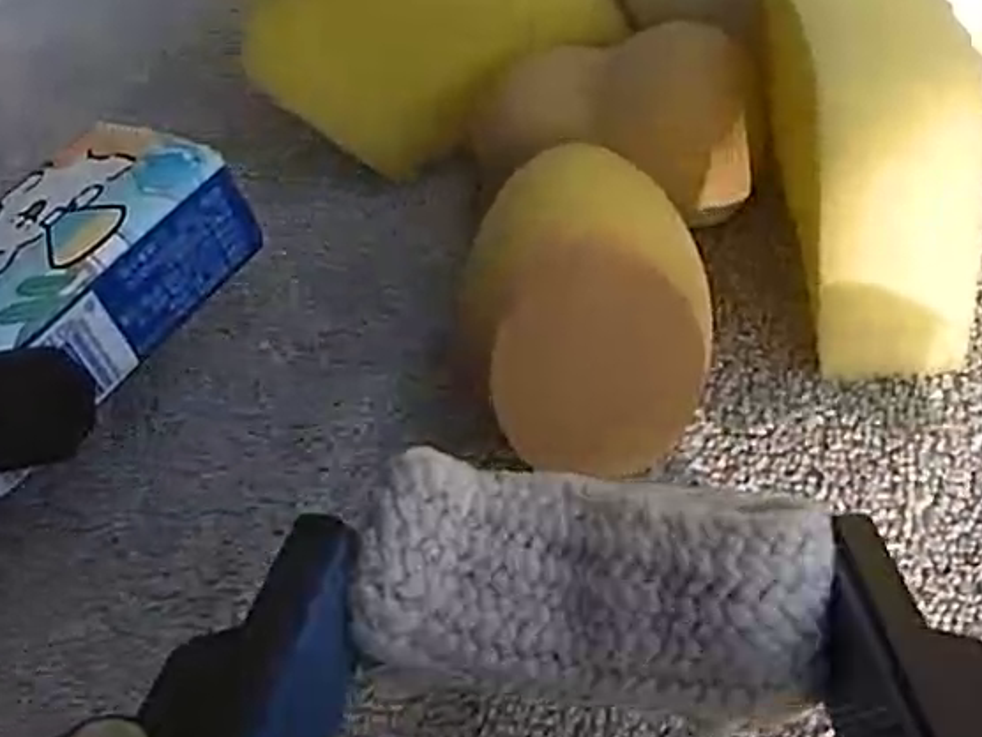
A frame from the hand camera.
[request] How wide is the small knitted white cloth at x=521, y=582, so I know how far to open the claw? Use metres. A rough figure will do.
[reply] ~0.02 metres
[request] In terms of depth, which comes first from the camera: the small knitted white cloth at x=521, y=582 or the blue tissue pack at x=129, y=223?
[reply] the small knitted white cloth
